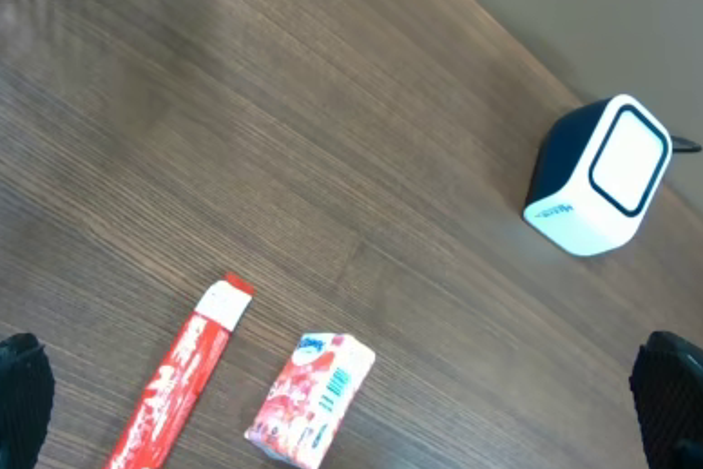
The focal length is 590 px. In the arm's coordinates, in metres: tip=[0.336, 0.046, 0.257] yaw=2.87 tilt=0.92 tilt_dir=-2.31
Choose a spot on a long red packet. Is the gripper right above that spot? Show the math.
Long red packet: pixel (185, 370)
Where the gripper would land: (84, 357)
Error right in the image: about 0.054 m
Error up in the image: about -0.006 m
Image right, in the arm's axes = (cos(yaw), sin(yaw)) = (cos(2.87), sin(2.87)) = (-0.963, 0.268)
Image up, in the arm's axes = (-sin(yaw), cos(yaw)) = (-0.268, -0.963)
Move = error right * image right + error up * image up = 0.054 * (-0.963, 0.268) + (-0.006) * (-0.268, -0.963) = (-0.050, 0.020) m
Target = tip + move = (0.336, 0.046) + (-0.050, 0.020) = (0.286, 0.066) m
Length of the move = sqrt((-0.050)^2 + 0.020^2) = 0.054 m
Lined up (within 0.02 m)? 0.054 >= 0.02, so no
